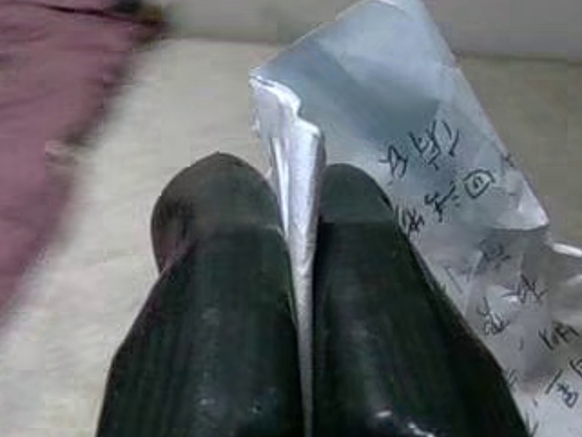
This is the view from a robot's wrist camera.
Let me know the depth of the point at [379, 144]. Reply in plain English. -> The point at [379, 144] sits about 11.2 centimeters away.
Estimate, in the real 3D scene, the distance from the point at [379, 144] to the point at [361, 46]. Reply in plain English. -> Approximately 1.5 centimeters.
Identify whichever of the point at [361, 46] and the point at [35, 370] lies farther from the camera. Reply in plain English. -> Probably the point at [35, 370].
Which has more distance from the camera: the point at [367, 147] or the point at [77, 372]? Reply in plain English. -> It would be the point at [77, 372].
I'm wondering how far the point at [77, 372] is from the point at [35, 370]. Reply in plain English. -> roughly 3.6 centimeters
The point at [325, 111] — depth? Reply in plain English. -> Around 10.7 centimeters.
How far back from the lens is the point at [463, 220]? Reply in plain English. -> Roughly 12.1 centimeters.
